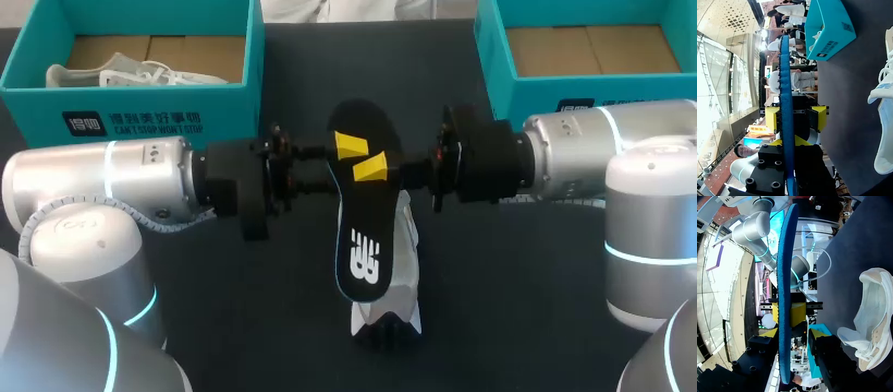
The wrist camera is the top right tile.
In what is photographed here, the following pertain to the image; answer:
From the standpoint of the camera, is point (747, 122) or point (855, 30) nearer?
point (855, 30)

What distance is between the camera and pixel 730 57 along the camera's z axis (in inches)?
192.99

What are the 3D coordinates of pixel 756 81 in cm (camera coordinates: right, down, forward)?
(-300.9, -128.3, 689.8)

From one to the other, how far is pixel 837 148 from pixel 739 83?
6.783m

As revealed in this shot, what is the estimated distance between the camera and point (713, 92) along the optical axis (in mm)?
3713

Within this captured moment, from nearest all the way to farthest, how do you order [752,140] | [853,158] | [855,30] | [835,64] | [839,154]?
[855,30]
[853,158]
[839,154]
[835,64]
[752,140]

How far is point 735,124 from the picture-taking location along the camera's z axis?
5.080 meters

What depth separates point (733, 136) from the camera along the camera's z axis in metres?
4.586

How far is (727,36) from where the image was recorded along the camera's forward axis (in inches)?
161.69

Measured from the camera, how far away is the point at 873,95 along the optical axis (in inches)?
3.29

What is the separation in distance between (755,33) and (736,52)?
178.6cm

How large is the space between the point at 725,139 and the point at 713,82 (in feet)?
10.384

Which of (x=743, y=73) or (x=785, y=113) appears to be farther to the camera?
(x=743, y=73)

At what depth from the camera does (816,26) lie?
0.569 meters

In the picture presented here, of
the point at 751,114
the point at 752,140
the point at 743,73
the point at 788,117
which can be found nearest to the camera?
the point at 788,117

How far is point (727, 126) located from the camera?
14.466ft

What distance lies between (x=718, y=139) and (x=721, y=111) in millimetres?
1584

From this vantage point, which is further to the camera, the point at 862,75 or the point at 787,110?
the point at 862,75

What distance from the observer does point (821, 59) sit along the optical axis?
22.69 inches

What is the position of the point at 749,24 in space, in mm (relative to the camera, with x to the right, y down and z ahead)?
(-2954, -4942, 4459)

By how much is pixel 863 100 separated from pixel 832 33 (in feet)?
0.882

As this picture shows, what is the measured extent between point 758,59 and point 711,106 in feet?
15.497

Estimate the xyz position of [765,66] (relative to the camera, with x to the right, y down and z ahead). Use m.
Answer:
(-2.219, -2.394, 6.750)
